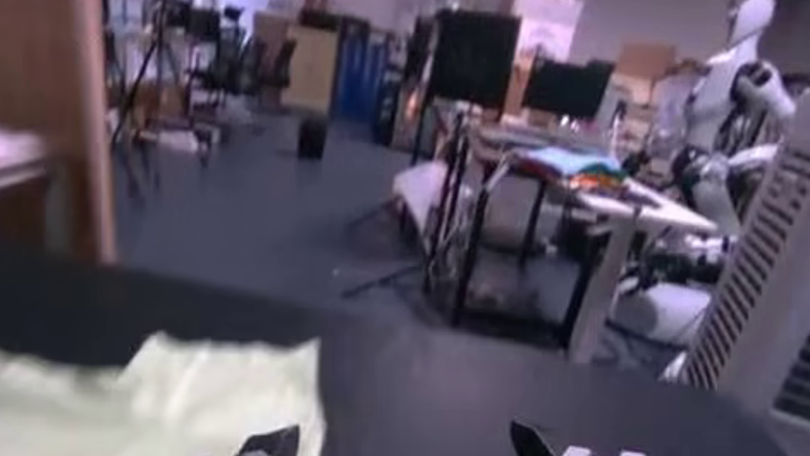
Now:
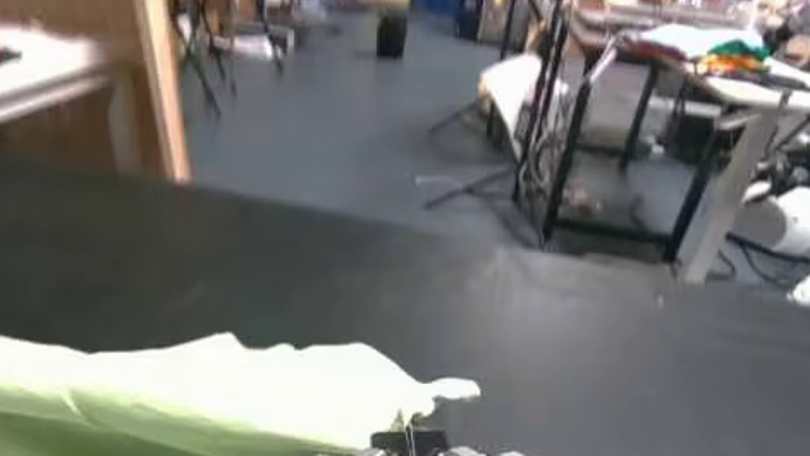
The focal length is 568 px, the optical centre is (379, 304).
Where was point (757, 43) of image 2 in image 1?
[616, 167]
